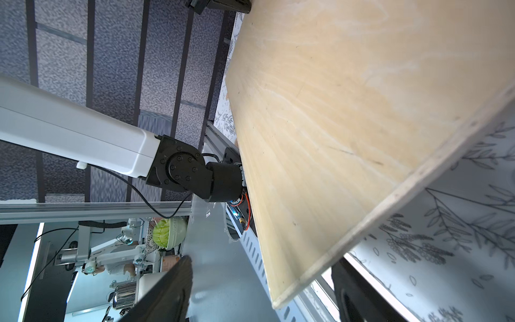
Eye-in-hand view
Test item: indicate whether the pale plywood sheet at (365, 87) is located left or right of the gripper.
Right, no doubt.
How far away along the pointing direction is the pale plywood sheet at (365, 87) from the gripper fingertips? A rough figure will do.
2 centimeters from the fingertips.
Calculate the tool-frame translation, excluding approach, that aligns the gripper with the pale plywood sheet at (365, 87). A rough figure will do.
Go 4 centimeters to the right and 8 centimeters up.
